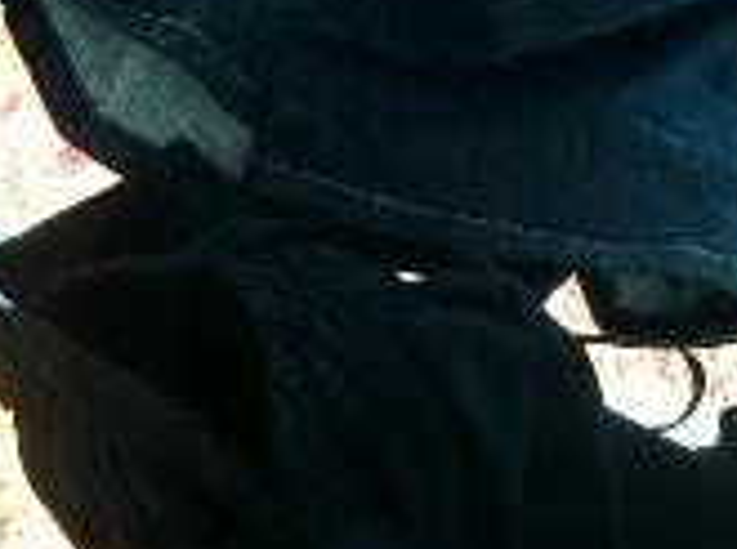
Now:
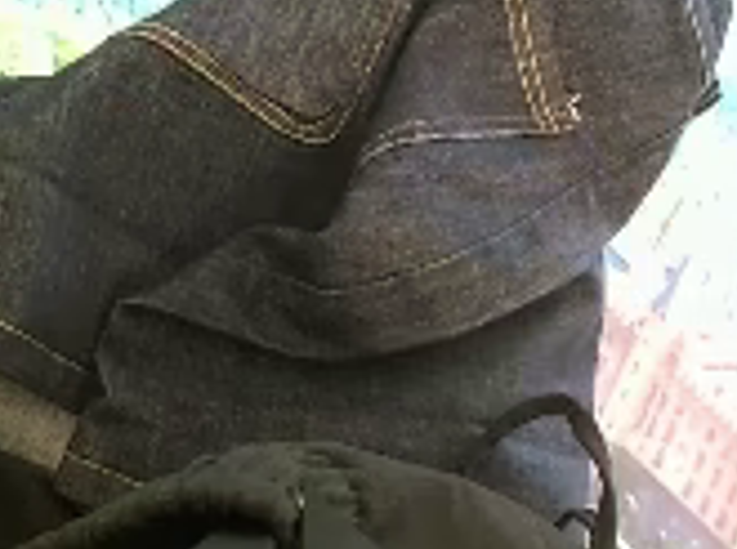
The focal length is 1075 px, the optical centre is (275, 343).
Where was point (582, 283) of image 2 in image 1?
[736, 2]
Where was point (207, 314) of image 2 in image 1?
[365, 35]
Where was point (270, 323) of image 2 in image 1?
[422, 39]
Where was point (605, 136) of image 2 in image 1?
out of view
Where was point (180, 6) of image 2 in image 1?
out of view
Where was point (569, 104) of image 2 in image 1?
out of view
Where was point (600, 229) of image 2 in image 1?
out of view
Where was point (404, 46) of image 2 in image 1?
out of view
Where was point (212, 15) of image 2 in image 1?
out of view
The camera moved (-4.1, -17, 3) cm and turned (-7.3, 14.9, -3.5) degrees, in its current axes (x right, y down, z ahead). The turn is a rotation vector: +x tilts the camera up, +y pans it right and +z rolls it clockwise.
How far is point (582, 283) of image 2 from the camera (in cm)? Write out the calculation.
Same point in image 1: (736, 2)
Lens distortion: small
Without the rotation = (736, 2) rotated by (7.3, -14.9, 3.5) degrees = (468, -103)
Parallax in y = -103 - 283 = -386 px
Pixels from centre = -103 - 343 = -446 px
Depth = (focal length × move down - pixels from centre × move ahead) / parallax = (1075 × (-17) - (-446) × 3) / (-386) = (-18275 - (-1338)) / (-386) = -16937 / (-386) = 43.9 cm
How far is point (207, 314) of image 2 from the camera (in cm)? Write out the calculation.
Same point in image 1: (365, 35)
Lens distortion: small
Without the rotation = (365, 35) rotated by (7.3, -14.9, 3.5) degrees = (105, -127)
Parallax in y = -127 - 314 = -441 px
Pixels from centre = -127 - 343 = -470 px
Depth = (focal length × move down - pixels from centre × move ahead) / parallax = (1075 × (-17) - (-470) × 3) / (-441) = (-18275 - (-1410)) / (-441) = -16865 / (-441) = 38.2 cm
